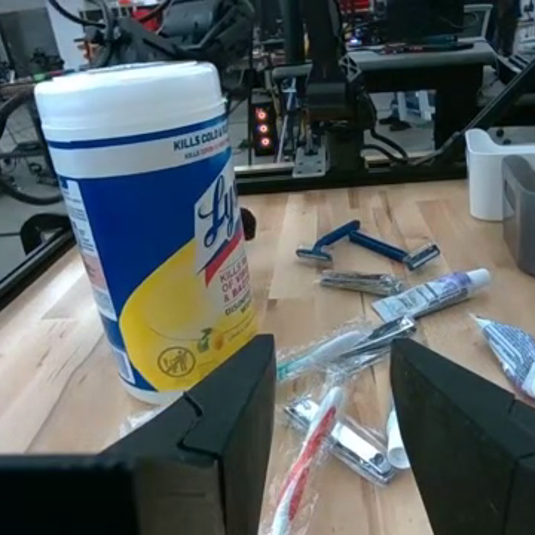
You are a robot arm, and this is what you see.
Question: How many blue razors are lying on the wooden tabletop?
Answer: There are two blue razors.

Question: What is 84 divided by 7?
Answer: 12

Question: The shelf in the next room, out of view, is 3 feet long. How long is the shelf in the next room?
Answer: 3 feet

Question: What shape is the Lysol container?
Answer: An upright cylinder

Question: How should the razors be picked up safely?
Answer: Grip them by the handle and keep clear of the blades.

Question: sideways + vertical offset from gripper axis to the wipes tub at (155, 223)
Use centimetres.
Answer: 6.8cm left, 0.4cm up

